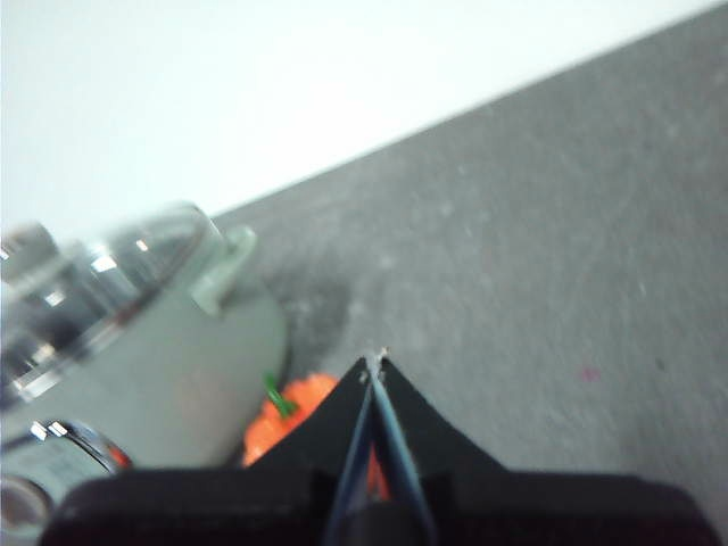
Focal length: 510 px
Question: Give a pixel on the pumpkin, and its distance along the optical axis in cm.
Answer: [290, 415], 29.9 centimetres

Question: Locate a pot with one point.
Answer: [149, 354]

